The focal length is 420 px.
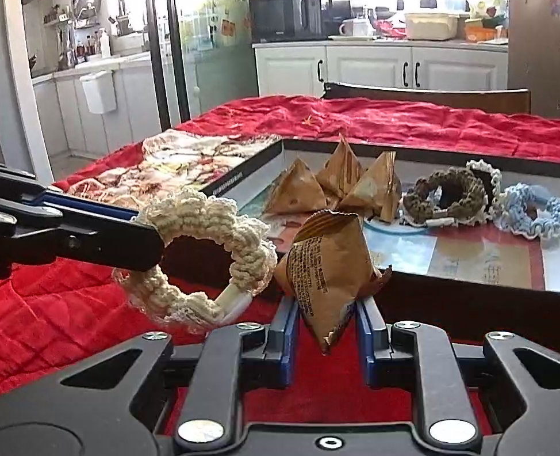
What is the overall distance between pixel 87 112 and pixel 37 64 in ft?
3.444

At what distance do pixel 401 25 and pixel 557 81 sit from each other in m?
0.970

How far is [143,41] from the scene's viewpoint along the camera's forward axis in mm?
3162

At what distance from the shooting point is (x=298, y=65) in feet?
6.892

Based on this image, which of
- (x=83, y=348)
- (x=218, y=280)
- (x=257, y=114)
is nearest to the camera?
(x=83, y=348)

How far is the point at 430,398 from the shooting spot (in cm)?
6.6

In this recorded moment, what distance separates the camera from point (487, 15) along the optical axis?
161.5 centimetres

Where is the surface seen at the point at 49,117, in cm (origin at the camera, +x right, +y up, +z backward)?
(-207.0, 93.5, -333.0)

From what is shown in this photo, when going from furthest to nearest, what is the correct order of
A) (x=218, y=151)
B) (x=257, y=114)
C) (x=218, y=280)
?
(x=257, y=114), (x=218, y=151), (x=218, y=280)

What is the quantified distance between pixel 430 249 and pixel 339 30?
2049 mm

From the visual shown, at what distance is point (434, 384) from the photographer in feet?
0.230

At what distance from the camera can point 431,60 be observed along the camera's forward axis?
5.604ft

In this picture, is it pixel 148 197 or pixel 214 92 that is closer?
pixel 148 197

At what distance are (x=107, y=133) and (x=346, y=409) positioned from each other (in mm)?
3238

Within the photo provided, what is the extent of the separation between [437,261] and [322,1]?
1962 mm

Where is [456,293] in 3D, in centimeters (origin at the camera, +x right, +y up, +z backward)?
(9.3, -3.6, -21.4)

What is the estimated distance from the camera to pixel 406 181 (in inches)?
16.06

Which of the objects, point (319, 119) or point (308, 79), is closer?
point (319, 119)

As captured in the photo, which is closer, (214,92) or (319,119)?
(319,119)

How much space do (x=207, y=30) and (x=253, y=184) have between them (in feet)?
6.426

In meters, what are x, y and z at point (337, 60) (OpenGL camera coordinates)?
(0.270, 0.814, -1.963)

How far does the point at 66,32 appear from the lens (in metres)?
3.359

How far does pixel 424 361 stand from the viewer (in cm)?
8.0
